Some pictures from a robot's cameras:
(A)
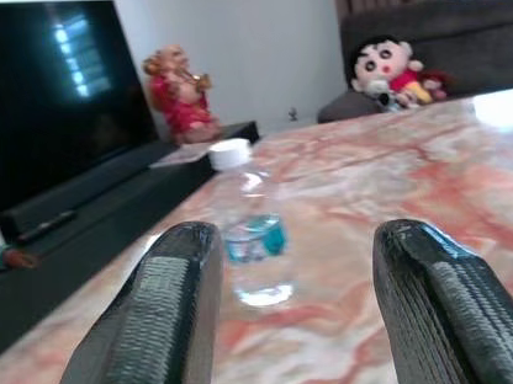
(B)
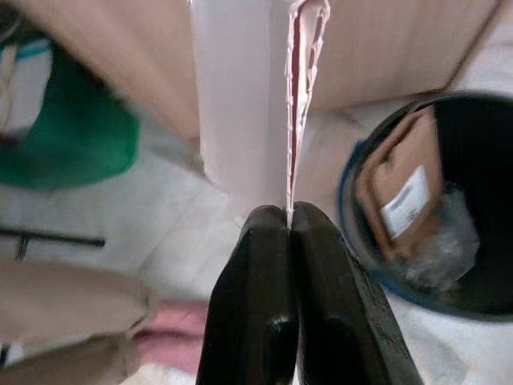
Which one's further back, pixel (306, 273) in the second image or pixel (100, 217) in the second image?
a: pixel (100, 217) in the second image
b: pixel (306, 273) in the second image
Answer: a
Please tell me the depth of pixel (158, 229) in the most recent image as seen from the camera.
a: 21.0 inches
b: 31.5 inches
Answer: b
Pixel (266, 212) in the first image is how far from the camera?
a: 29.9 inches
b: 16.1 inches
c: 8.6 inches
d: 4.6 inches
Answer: b
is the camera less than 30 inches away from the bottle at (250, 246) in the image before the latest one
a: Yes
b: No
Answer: a
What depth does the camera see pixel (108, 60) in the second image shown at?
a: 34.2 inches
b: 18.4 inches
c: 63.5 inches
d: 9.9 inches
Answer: b
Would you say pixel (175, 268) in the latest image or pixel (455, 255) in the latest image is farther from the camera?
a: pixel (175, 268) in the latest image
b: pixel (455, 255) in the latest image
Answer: a
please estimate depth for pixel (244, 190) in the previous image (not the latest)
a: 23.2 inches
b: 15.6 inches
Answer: b
